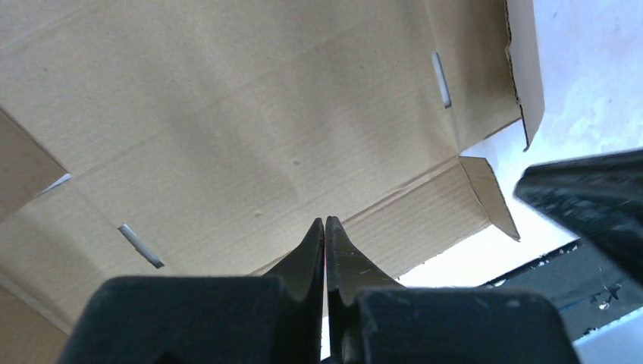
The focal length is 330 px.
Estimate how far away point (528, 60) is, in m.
0.178
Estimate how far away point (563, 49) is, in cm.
18.0
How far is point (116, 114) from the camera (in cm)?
14.0
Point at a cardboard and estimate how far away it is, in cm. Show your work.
Position in the image: (237, 119)
Opposite edges: (63, 166), (487, 166)
Size in the image = 487 − 63 = 424 px
Actual size ≈ 20.7 cm
Distance = focal length × actual size / size in the image = 330 × 20.7 / 424 = 16.1 cm
